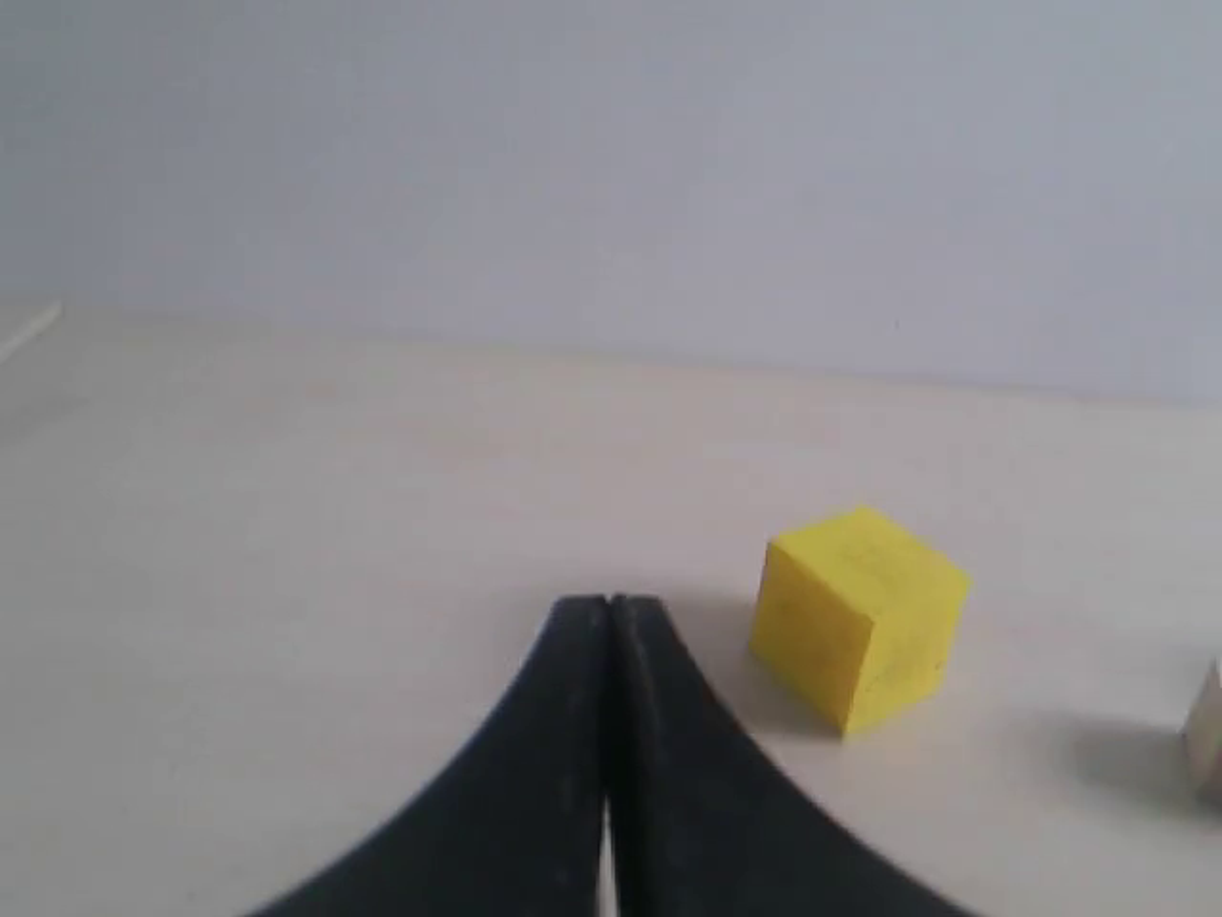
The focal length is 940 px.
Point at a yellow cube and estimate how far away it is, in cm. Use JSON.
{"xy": [858, 614], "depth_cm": 36.7}
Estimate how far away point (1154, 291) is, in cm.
66.9
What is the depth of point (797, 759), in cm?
38.0
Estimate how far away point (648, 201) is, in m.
0.64
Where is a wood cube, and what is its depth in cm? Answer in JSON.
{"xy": [1207, 730], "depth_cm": 37.9}
